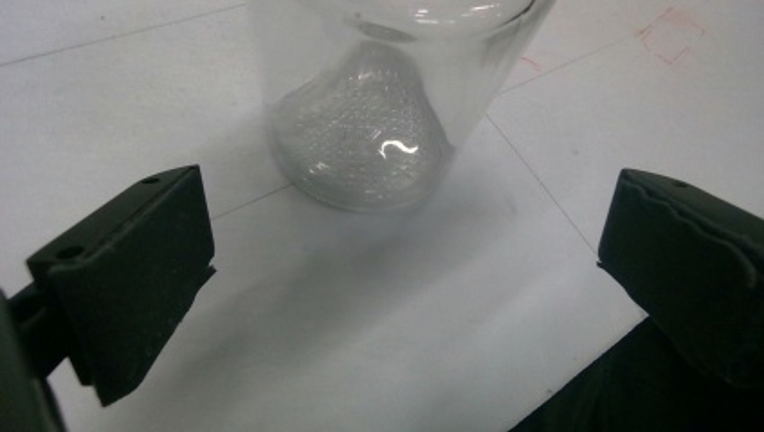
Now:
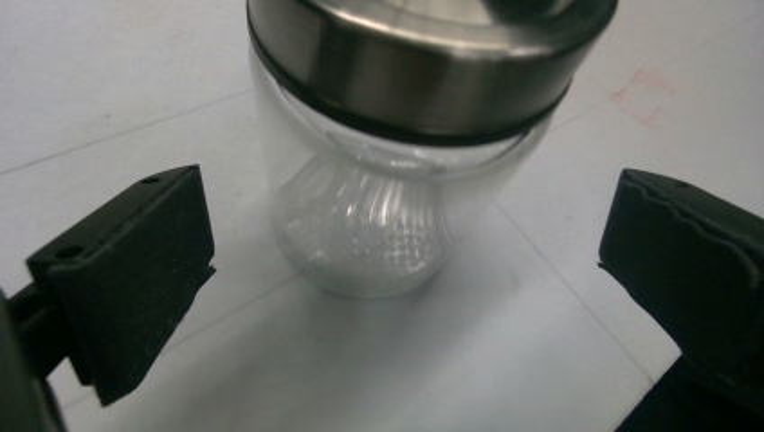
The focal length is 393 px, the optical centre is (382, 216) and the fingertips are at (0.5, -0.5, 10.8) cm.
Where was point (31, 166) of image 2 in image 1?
[24, 62]
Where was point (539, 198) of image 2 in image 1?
[546, 129]
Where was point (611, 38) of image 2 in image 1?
out of view
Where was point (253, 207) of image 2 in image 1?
[247, 117]
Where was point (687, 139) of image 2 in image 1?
[712, 82]
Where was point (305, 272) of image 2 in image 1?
[298, 183]
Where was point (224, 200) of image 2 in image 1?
[218, 109]
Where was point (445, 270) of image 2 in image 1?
[441, 189]
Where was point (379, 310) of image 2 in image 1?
[371, 223]
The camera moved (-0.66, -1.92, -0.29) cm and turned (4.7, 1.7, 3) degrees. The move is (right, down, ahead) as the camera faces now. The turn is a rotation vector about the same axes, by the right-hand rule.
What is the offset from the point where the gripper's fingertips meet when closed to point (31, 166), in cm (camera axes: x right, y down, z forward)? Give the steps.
In image 1: (24, 62)
Lens distortion: small
Corrected for the turn = (24, 62) rotated by (-4.7, -1.7, -3) degrees = (5, 113)
Disparity in y = 113 − 166 = -53 px
Pixels from centre = 113 − 216 = -103 px
Depth = (focal length × move down − pixels from centre × move ahead) ÷ disparity = (393 × (-1.92) − (-103) × (-0.29)) ÷ (-53) = (-754.56 − 29.87) ÷ (-53) = -784.43 ÷ (-53) = 14.8 cm
Right of the camera ≈ -13.4 cm
Down from the camera ≈ -1.9 cm
Offset = (right, down, depth) − fingertips = (-13.4, -1.9, 14.8) − (0.5, -0.5, 10.8) = (-13.9, -1.4, 4.0) cm
Would closing now pinch that exact spot? no
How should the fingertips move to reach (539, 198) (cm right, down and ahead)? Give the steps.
In image 1: (546, 129)
Lens distortion: small
Corrected for the turn = (546, 129) rotated by (-4.7, -1.7, -3) degrees = (526, 155)
Disparity in y = 155 − 198 = -43 px
Pixels from centre = 155 − 216 = -61 px
Depth = (focal length × move down − pixels from centre × move ahead) ÷ disparity = (393 × (-1.92) − (-61) × (-0.29)) ÷ (-43) = (-754.56 − 17.69) ÷ (-43) = -772.25 ÷ (-43) = 18.0 cm
Right of the camera = (x − centre x) × depth ÷ focal length = (539 − 382) × 18.0 ÷ 393 = 7.2 cm
Down from the camera = (y − centre y) × depth ÷ focal length = (198 − 216) × 18.0 ÷ 393 = -0.8 cm
Offset = (right, down, depth) − fingertips = (7.2, -0.8, 18.0) − (0.5, -0.5, 10.8) = (6.7, -0.3, 7.2) cm
Would closing now pinch that exact spot? no
